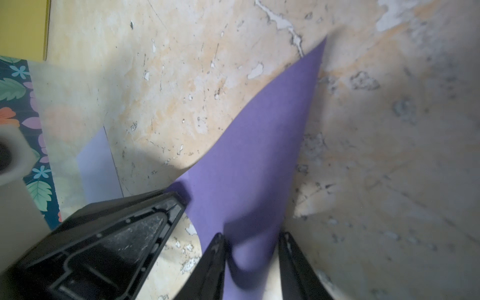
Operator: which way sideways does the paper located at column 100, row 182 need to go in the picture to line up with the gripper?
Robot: Right.
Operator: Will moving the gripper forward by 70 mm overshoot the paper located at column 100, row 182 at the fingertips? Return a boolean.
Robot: False
